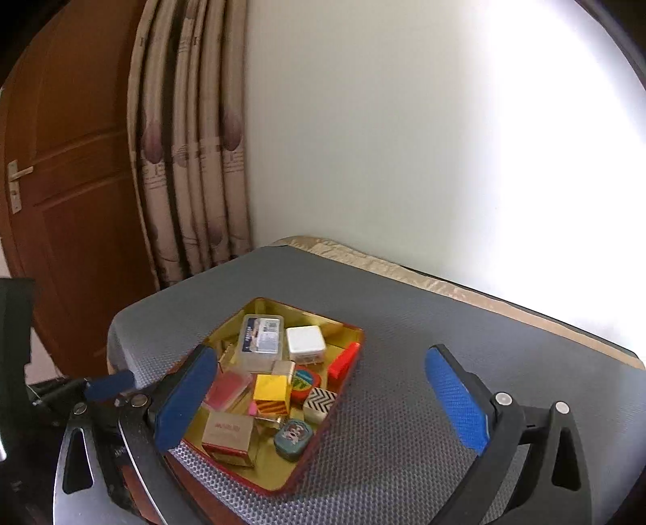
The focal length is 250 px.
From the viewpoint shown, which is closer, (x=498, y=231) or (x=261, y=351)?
(x=261, y=351)

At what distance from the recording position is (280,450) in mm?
206

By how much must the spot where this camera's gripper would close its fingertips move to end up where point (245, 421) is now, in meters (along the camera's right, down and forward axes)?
(-0.076, 0.104, 0.072)

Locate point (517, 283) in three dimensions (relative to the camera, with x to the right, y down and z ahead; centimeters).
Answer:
(46.2, 2.2, 46.8)

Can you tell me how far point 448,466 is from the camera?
0.647 ft

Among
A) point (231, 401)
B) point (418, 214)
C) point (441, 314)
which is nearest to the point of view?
point (231, 401)

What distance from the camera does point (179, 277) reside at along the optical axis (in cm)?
77.0

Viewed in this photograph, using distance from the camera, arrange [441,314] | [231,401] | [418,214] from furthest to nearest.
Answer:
[418,214] > [441,314] > [231,401]

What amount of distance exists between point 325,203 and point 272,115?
0.338 meters

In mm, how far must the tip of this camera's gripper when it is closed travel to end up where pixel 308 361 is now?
201

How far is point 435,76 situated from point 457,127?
0.124 m

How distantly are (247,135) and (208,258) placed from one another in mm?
463

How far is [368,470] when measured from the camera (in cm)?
19.8

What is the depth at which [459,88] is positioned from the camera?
1.153 ft

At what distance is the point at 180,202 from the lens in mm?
687

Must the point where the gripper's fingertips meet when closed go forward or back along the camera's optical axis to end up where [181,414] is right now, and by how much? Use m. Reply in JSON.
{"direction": "back", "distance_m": 0.061}

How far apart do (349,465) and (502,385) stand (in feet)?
0.857

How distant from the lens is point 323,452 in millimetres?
212

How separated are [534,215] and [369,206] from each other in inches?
16.38

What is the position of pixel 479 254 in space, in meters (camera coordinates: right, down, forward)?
(0.362, -0.045, 0.506)

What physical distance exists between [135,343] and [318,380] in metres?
0.319

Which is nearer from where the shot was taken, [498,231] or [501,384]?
[501,384]

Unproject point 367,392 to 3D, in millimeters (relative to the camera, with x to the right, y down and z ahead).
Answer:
(53, 144, 279)

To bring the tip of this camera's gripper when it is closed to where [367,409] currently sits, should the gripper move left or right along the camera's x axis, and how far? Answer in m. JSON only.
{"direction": "right", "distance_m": 0.050}

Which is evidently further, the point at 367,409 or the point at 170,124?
the point at 170,124

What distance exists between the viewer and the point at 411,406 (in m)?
0.266

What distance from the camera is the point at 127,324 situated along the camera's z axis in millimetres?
356
